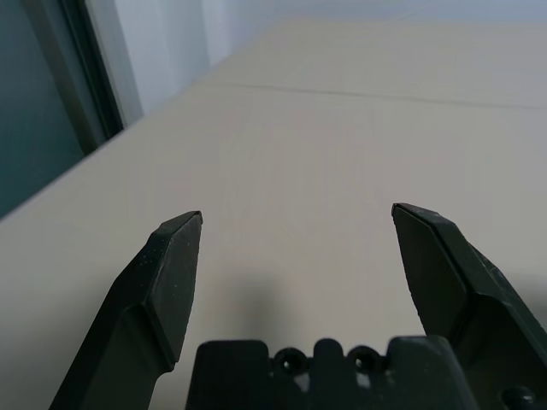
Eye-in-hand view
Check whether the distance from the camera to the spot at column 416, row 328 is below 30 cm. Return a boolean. True
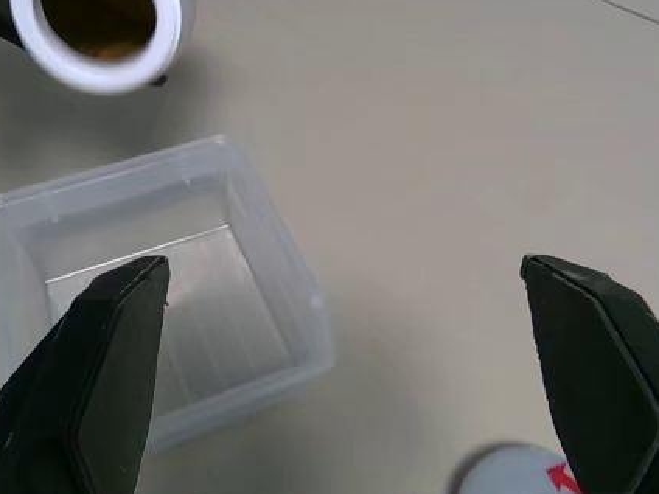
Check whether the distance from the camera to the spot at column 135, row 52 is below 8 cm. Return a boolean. False
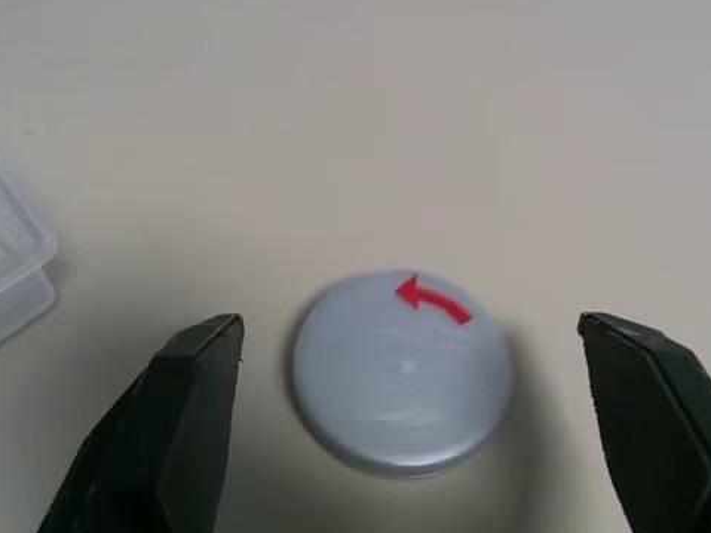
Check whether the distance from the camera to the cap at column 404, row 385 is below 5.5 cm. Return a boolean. False
